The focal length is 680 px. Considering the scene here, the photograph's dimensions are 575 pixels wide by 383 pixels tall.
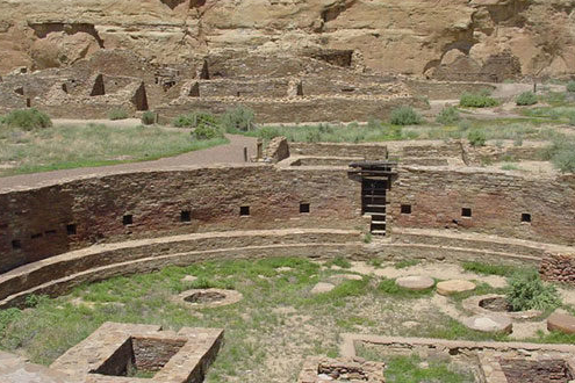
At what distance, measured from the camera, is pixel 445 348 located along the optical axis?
34.8 feet

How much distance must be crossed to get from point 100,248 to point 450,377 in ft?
26.7

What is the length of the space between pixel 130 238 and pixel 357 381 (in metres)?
7.96

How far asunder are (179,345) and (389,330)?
3.74 meters

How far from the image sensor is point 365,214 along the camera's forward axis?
16.3 metres

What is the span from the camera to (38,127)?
26245 mm

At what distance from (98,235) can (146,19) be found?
30410 mm

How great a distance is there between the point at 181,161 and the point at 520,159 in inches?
394

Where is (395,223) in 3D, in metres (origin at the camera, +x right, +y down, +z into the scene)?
(2.56, 0.76, 16.10)

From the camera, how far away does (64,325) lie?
11.6 m

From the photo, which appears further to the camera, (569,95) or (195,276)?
(569,95)

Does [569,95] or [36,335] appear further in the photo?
[569,95]

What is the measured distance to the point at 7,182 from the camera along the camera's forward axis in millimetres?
15888

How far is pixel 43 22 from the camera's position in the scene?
4158 centimetres

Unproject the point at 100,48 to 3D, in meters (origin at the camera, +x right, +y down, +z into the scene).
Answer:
(-11.58, -8.89, 41.81)

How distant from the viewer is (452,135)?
23.6 m

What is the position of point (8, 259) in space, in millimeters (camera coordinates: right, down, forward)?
(-5493, 1338, 13373)

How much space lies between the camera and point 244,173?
625 inches

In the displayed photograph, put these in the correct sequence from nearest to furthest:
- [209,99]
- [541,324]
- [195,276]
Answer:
[541,324], [195,276], [209,99]

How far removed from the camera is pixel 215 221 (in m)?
16.0

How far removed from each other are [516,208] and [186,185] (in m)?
7.48

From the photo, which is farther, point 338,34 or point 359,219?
point 338,34

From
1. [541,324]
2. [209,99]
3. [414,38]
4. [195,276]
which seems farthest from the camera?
[414,38]
